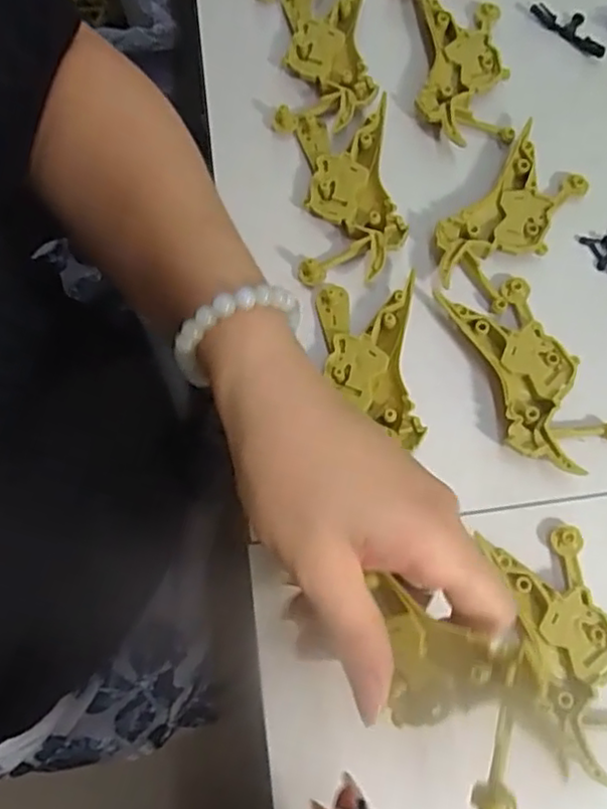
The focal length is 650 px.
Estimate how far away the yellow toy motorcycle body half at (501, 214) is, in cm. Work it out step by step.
Opposite edges: (530, 120), (443, 287)
Real size ≈ 9.6 cm
Size in the image = sqrt((530 - 443)^2 + (287 - 120)^2) = 188 px
Depth = focal length * real size / size in the image = 650 * 9.6 / 188 = 33.2 cm
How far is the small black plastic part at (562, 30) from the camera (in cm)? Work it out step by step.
Opposite edges: (532, 4), (605, 53)
Real size ≈ 5.0 cm
Size in the image = sqrt((605 - 532)^2 + (53 - 4)^2) = 88 px
Depth = focal length * real size / size in the image = 650 * 5.0 / 88 = 36.9 cm
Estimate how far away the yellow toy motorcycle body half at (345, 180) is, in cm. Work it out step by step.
Opposite edges: (384, 95), (366, 278)
Real size ≈ 9.4 cm
Size in the image = sqrt((384 - 366)^2 + (278 - 95)^2) = 184 px
Depth = focal length * real size / size in the image = 650 * 9.4 / 184 = 33.2 cm
